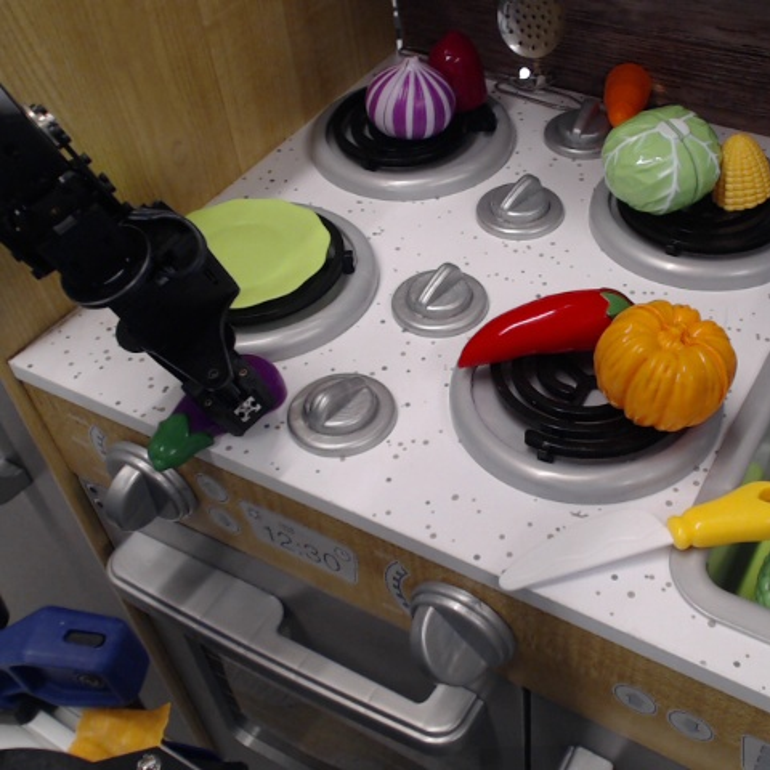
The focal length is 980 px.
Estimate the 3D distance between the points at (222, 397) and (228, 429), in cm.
3.5
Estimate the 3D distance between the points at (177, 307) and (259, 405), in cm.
7.0
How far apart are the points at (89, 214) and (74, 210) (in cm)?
0.5
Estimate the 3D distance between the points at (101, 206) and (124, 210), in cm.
0.9
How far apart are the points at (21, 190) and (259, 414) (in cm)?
16.5
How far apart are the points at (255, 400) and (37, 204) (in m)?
0.133
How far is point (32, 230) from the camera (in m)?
0.370
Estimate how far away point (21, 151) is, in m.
0.322
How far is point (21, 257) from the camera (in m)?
0.371
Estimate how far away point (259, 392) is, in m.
0.454
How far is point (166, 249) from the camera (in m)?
0.402
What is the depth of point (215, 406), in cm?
44.0
